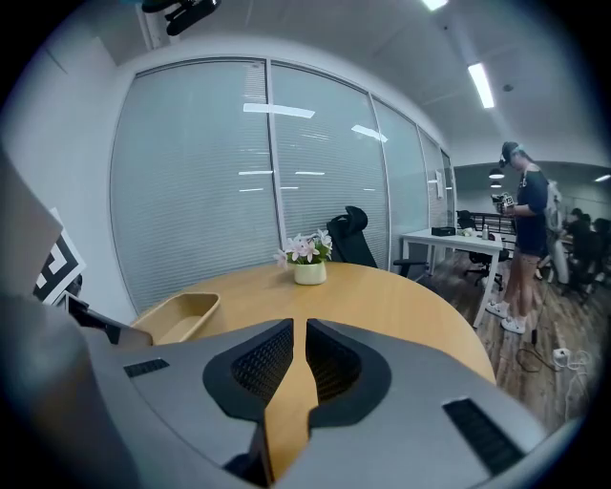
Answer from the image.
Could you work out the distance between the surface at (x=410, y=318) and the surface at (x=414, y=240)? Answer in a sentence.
It comes to 1.393 m.
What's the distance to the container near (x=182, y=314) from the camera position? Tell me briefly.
0.184 m or so.
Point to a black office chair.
(x=353, y=238)
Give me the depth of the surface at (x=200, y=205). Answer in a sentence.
It's about 0.707 m away.
